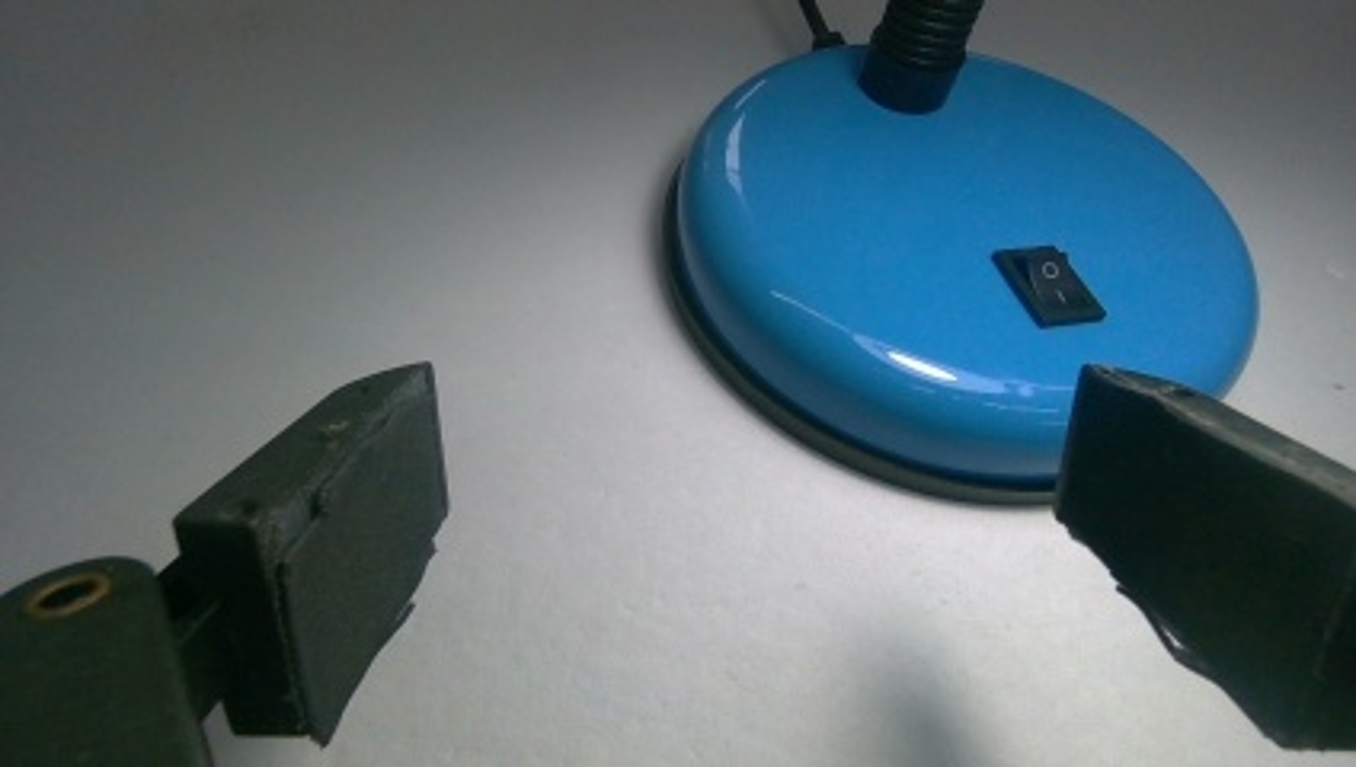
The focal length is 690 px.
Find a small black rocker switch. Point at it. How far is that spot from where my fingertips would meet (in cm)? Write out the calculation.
Where the fingertips would meet: at (741, 423), depth ≈ 11.2 cm
Small black rocker switch: at (1044, 286), depth ≈ 14.2 cm
Ahead = object depth − fingertip depth = 14.2 − 11.2 = 3.0 cm
Right of the fingertips ≈ 6.5 cm
Down from the fingertips ≈ -2.7 cm
Straight-line distance = √(ahead² + right² + down²) = √(3.0² + 6.5² + (-2.7)²) = 7.7 cm
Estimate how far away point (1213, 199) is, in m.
0.169
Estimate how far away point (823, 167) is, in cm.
16.2
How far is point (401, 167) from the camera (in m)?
0.187
